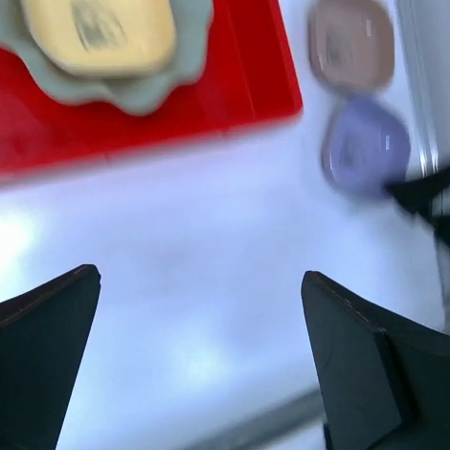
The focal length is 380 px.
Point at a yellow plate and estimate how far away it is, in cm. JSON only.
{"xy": [91, 37], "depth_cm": 37.2}
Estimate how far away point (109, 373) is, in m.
0.40
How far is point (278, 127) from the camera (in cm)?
50.2
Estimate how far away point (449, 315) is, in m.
0.66
